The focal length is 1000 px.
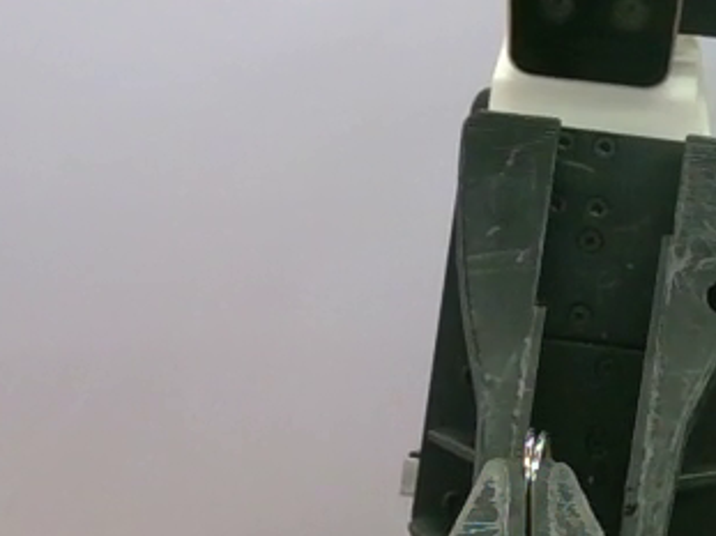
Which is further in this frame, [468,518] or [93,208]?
[93,208]

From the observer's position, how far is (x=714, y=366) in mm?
193

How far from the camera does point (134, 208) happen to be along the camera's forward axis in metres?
0.94

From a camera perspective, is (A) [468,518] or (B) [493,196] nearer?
(A) [468,518]

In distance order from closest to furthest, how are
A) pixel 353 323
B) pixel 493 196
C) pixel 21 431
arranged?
1. pixel 493 196
2. pixel 353 323
3. pixel 21 431

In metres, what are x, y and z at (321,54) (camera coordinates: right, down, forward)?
(-0.027, -0.184, 0.907)

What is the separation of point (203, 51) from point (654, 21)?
72.6 cm

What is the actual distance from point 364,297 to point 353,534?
21.4 cm

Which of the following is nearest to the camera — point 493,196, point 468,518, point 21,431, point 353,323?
point 468,518

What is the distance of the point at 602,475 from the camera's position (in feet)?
0.74

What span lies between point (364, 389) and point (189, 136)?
10.63 inches

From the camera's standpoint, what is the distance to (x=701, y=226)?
0.21m

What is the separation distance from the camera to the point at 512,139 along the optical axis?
23.0 centimetres

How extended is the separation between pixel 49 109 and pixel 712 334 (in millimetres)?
841

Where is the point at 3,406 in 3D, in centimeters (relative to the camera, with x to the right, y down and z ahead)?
(-31.4, 12.7, 95.8)

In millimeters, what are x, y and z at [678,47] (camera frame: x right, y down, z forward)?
(84, -58, 257)

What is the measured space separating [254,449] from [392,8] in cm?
40.7

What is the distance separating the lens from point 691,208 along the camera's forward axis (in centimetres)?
21.5

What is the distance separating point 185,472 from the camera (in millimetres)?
924

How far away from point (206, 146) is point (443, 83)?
8.49 inches

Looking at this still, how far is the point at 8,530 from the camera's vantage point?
3.135ft

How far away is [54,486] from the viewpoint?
0.95 meters

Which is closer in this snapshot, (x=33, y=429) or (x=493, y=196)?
(x=493, y=196)
